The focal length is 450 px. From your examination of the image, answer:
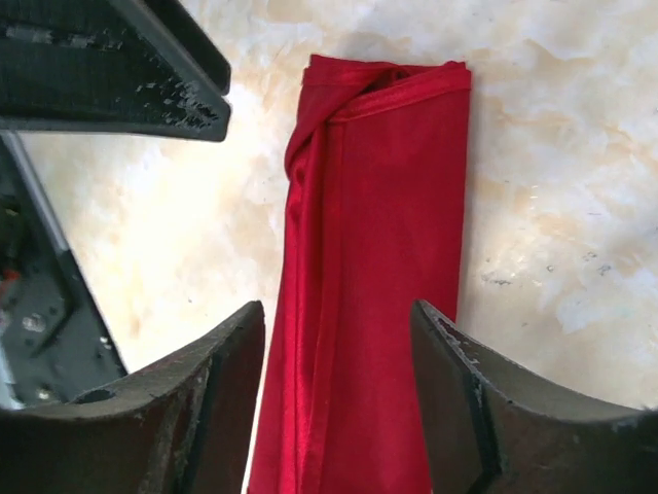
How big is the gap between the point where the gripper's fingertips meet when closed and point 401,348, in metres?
0.06

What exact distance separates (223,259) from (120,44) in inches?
6.25

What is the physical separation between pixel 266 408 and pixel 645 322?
0.17m

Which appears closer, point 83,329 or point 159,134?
point 159,134

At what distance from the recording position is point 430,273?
7.44 inches

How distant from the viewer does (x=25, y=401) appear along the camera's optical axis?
13.99 inches

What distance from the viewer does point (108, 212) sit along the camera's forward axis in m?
0.32

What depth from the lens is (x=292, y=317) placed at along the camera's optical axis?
8.45 inches

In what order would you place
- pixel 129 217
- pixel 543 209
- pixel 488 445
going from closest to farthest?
pixel 488 445 < pixel 543 209 < pixel 129 217

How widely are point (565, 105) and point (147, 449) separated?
186 millimetres

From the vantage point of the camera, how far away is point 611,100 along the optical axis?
0.17m

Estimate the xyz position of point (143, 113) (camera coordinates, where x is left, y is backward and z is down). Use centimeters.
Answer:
(5.3, -13.0, -3.8)

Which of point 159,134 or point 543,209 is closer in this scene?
point 159,134

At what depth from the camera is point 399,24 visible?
0.21 m

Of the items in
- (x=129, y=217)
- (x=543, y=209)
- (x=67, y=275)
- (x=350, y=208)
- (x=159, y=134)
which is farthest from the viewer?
(x=67, y=275)

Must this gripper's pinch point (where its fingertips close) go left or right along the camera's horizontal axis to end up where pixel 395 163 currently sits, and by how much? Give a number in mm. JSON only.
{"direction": "right", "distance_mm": 27}

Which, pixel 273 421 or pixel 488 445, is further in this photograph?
pixel 273 421

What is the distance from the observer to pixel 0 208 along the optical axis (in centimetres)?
35.6

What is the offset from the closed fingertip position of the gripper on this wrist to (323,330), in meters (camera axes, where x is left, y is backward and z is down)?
(0.005, -0.051, 0.016)

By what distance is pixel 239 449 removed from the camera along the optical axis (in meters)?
0.11

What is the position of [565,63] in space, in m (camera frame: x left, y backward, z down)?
(-0.096, -0.175, -0.074)

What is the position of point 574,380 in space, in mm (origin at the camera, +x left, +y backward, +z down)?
(-97, -169, 52)

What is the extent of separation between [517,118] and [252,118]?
145 mm

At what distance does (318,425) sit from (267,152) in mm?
145

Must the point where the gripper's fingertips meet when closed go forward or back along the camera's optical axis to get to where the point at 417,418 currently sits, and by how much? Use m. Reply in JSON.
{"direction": "forward", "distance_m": 0.035}

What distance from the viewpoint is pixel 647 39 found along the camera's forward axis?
16.1 centimetres

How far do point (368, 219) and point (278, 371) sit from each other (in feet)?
0.29
